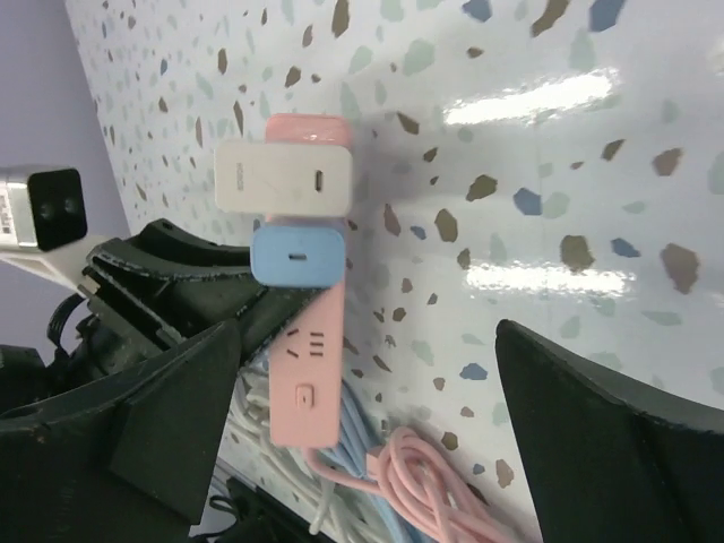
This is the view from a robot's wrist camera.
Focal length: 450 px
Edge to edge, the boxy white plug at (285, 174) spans 0.030 m.
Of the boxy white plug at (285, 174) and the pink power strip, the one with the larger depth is the pink power strip.
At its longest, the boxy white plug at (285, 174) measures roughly 0.057 m.
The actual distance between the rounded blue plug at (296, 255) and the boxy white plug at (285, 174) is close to 0.038 m.
